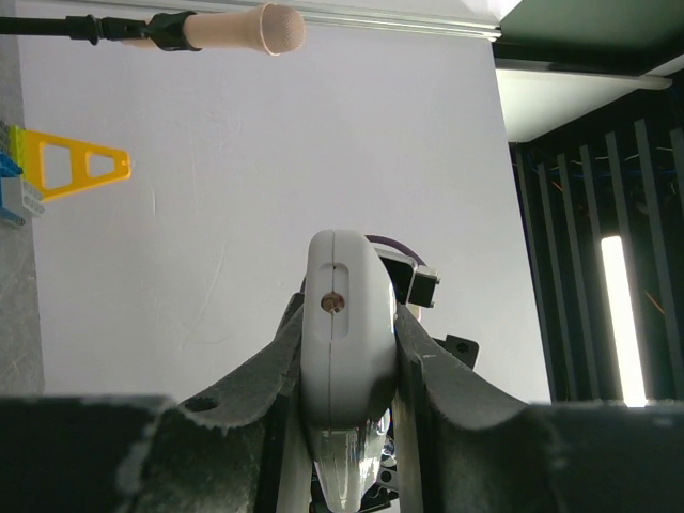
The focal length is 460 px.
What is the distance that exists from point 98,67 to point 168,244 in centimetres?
32.1

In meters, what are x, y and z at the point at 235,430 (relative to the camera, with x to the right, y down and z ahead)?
(-0.011, 0.018, 0.049)

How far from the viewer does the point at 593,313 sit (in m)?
2.649

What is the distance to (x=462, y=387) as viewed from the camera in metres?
0.083

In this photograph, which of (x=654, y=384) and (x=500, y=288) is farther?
(x=654, y=384)

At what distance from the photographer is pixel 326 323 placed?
9.7cm

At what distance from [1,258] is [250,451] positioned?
25.24 inches

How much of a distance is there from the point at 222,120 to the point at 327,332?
0.819 metres

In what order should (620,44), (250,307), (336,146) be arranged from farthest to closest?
(620,44), (336,146), (250,307)

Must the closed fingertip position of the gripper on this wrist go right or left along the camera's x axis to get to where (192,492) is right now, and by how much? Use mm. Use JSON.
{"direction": "left", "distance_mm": 19}

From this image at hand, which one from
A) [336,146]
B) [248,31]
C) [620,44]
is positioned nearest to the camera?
[248,31]

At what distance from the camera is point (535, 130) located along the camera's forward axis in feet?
8.166

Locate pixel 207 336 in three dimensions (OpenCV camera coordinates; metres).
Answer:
(-0.226, 0.135, 0.788)

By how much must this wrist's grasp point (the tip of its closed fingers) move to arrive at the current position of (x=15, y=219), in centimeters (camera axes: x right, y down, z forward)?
(-39.9, -6.4, 42.0)

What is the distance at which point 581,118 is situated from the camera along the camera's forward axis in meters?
2.440

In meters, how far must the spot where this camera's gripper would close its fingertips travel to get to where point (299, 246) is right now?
0.714

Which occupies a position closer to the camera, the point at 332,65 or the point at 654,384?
the point at 332,65

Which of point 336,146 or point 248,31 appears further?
point 336,146

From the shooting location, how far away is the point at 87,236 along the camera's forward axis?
749mm

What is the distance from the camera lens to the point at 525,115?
2.281 meters

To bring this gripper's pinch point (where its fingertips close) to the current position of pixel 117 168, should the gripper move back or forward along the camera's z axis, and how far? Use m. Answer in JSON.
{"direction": "forward", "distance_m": 0.490}

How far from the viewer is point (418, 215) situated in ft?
3.083

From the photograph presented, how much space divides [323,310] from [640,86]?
2.451m

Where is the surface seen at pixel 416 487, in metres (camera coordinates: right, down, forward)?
(0.013, 0.042, 0.082)

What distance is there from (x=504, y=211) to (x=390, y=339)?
97.8cm

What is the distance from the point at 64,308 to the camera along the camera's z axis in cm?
72.5

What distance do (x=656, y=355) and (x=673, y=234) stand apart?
26.54 inches
